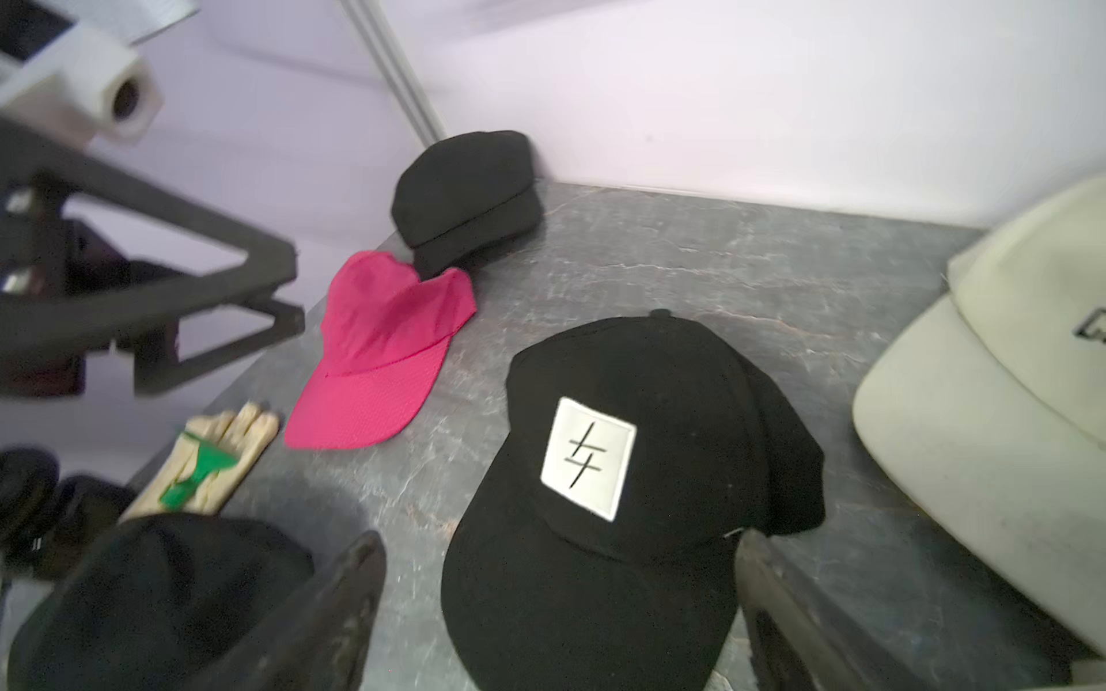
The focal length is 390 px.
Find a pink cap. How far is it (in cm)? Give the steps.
Pixel: (393, 320)
Edge pixels: (323, 342), (436, 377)
Size in pixels = sqrt((436 - 323)^2 + (377 - 342)^2) = 118 px
Actual size: about 12.4 cm
Depth = focal length * actual size / size in pixels = 390 * 12.4 / 118 = 41.0 cm
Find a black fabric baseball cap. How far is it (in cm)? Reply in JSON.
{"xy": [658, 452], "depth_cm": 18.7}
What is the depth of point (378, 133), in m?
0.599
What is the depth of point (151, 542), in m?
0.247
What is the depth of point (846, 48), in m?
0.265
